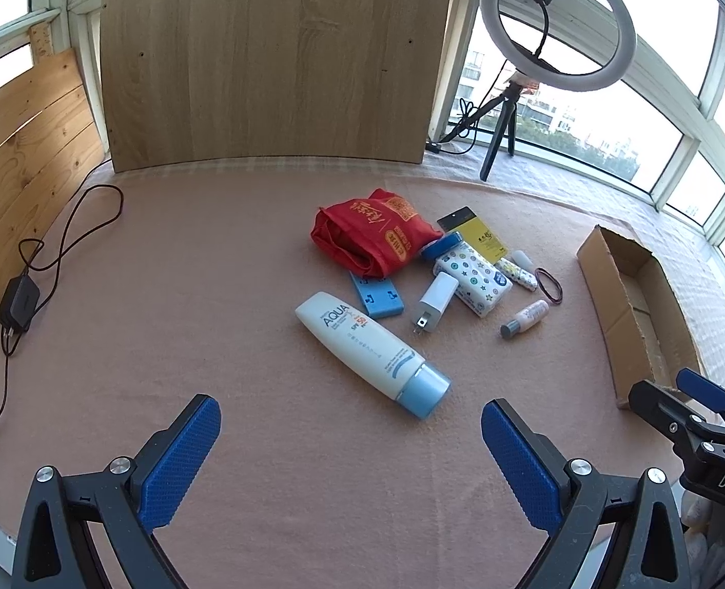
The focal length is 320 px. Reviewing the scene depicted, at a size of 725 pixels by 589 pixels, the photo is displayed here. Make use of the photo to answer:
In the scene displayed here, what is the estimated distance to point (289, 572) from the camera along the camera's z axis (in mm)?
155

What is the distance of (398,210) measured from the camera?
1.079ft

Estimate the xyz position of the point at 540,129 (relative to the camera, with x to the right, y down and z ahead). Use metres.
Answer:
(0.436, -0.404, 0.605)

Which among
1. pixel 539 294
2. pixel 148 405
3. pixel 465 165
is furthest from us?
pixel 465 165

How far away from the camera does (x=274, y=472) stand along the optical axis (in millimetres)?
203

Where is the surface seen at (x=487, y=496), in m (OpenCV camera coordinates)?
(0.105, 0.164, 0.206)

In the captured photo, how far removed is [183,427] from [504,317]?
0.321 metres

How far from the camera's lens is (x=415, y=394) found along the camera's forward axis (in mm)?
230

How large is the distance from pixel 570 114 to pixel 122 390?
3.195 feet

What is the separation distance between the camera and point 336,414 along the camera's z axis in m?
0.238

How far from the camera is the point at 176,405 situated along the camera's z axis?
0.219 metres

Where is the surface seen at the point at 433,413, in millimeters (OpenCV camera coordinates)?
(60, 100, 248)

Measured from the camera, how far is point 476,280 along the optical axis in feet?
1.014

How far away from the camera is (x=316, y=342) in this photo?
275mm

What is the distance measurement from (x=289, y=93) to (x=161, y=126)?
219 millimetres

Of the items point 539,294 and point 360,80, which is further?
point 360,80

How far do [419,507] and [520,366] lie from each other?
171mm

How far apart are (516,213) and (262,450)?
0.476 metres

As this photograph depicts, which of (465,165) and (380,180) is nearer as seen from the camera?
(380,180)

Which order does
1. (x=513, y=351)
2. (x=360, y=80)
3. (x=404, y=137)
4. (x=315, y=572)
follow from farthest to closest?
(x=404, y=137) → (x=360, y=80) → (x=513, y=351) → (x=315, y=572)

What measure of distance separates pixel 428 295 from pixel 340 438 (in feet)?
0.472

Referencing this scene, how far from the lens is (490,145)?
480mm

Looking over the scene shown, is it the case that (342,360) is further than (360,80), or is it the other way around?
(360,80)
